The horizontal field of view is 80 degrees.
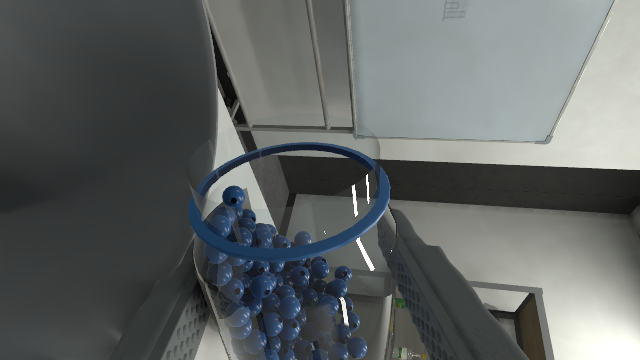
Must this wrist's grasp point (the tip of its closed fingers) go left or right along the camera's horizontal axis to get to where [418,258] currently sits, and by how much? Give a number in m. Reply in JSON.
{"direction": "right", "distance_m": 0.040}

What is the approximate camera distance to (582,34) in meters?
1.26

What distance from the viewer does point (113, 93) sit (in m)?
0.20

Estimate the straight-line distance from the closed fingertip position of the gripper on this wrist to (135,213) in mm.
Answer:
87

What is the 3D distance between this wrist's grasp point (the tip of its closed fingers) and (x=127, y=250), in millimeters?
82

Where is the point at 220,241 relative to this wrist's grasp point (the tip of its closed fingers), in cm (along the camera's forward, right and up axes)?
(-6.6, -1.8, 0.9)

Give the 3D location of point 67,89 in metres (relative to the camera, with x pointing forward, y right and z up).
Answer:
(0.197, -0.131, 0.047)

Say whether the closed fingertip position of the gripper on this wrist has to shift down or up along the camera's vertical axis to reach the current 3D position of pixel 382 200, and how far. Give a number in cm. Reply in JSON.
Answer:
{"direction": "up", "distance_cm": 1.9}

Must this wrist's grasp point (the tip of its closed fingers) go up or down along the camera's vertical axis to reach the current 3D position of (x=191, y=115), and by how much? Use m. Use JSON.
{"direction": "up", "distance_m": 0.059}

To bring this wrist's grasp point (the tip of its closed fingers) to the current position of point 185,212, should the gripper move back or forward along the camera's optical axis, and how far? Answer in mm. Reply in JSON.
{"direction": "forward", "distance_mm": 23}

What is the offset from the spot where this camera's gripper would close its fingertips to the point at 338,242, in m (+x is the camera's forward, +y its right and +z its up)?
(-0.070, 0.013, 0.009)

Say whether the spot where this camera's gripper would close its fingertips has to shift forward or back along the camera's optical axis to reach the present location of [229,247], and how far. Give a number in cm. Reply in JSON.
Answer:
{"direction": "back", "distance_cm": 6.8}

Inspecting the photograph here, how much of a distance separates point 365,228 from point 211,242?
41 mm

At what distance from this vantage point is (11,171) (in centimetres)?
18.7

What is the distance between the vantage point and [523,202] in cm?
299.4

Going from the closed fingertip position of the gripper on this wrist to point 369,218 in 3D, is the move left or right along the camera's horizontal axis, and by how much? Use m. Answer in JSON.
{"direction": "right", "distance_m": 0.022}

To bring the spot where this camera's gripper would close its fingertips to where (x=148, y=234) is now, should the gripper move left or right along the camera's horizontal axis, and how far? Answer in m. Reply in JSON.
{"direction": "left", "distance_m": 0.074}

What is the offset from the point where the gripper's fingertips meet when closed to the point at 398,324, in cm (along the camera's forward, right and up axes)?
(244.5, 54.8, -96.8)

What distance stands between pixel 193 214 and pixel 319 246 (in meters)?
0.04
